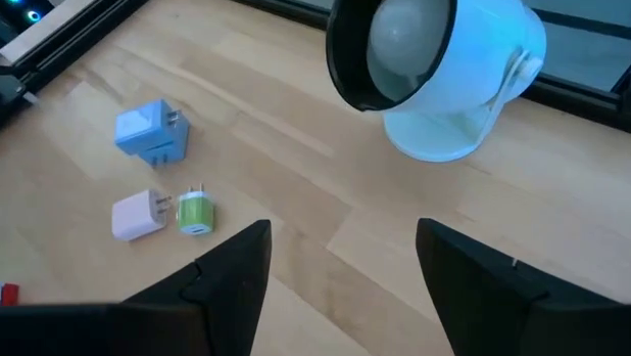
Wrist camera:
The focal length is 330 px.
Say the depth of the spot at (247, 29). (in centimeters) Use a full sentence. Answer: From where the picture was taken, the spot at (247, 29) is about 48.6 centimeters away.
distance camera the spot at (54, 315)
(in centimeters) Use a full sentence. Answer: The z-distance from the camera to the spot at (54, 315) is 3.5 centimeters.
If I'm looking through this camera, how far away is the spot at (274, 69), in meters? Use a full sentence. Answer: The range from the camera to the spot at (274, 69) is 0.434 meters.
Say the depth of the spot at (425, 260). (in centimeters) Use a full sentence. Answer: The spot at (425, 260) is at a depth of 10.0 centimeters.
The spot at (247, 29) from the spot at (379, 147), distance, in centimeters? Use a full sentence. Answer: The vector from the spot at (247, 29) to the spot at (379, 147) has a length of 28.7 centimeters.
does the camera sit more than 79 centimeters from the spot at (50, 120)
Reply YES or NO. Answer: NO.
